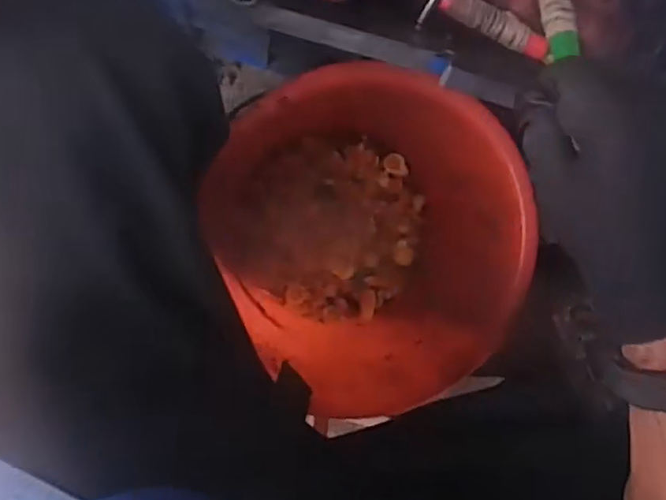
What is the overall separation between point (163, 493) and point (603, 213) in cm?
29.8

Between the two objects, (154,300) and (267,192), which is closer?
(154,300)

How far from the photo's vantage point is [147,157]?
13.46 inches

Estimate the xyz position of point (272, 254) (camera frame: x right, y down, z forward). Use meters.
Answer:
(-0.073, 0.005, 0.773)

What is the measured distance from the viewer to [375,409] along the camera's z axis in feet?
1.89

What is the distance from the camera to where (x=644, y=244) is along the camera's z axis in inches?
12.24

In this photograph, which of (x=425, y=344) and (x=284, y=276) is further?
(x=284, y=276)

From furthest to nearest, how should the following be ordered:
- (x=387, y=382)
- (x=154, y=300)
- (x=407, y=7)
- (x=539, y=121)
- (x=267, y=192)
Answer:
(x=267, y=192)
(x=387, y=382)
(x=407, y=7)
(x=154, y=300)
(x=539, y=121)

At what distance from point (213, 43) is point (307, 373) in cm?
41.2

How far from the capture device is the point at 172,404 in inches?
15.09

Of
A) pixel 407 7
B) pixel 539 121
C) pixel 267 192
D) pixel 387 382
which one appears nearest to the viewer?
pixel 539 121

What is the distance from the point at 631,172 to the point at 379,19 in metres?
0.28

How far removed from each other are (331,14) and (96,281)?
0.927ft

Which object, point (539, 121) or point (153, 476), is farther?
point (153, 476)

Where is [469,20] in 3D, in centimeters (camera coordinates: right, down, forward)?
(10.6, -17.9, 48.6)

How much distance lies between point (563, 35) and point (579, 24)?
3.6 cm

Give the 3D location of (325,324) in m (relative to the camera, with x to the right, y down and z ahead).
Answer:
(-0.008, 0.093, 0.787)

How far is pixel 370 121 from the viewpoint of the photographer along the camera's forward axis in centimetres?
76.8

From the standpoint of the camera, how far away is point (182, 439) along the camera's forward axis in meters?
0.39

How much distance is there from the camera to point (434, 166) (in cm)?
74.9

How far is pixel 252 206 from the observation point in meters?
0.76

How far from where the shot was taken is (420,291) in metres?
0.78

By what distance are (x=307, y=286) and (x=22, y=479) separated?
1.441 feet
